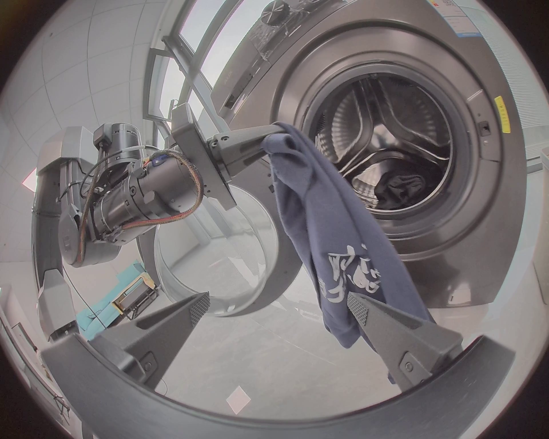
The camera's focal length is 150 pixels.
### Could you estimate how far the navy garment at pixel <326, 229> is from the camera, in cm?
That's 13.2 cm.

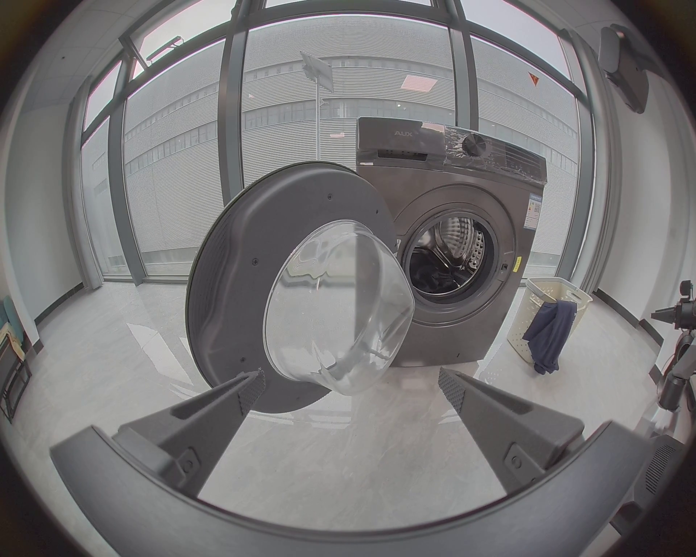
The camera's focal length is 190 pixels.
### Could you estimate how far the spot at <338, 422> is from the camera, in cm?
That's 52.3 cm.

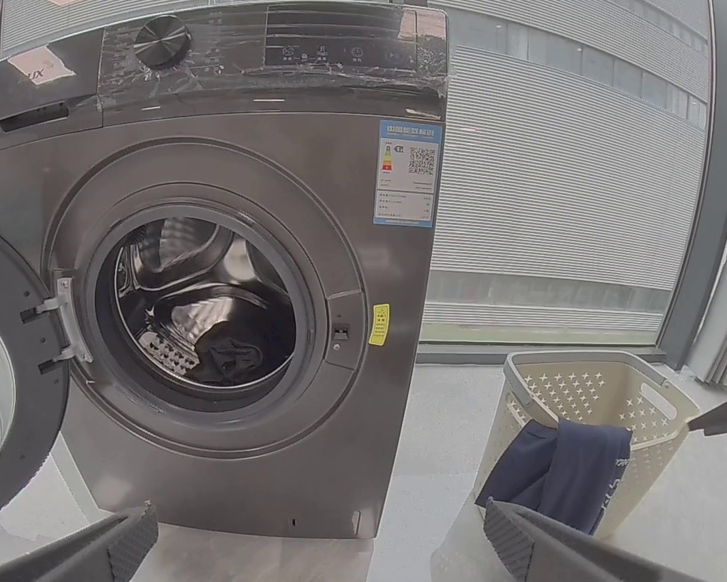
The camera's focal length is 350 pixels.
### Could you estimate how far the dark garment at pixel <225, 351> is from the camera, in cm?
That's 55.5 cm.

